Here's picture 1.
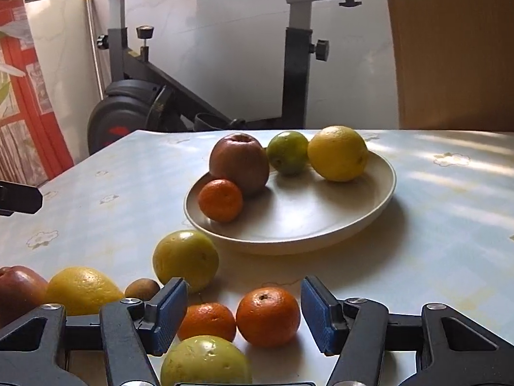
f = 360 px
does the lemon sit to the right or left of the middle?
right
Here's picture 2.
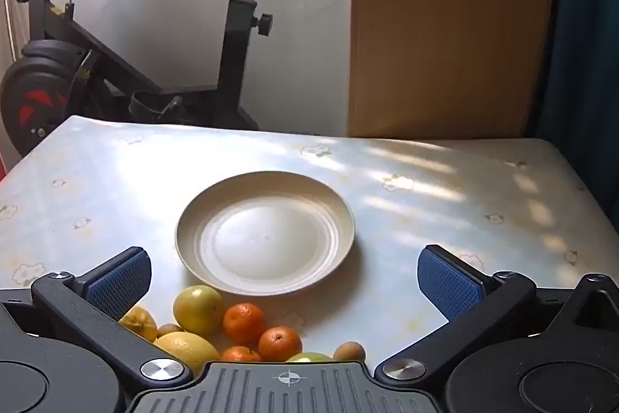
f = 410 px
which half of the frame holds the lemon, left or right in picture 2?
left
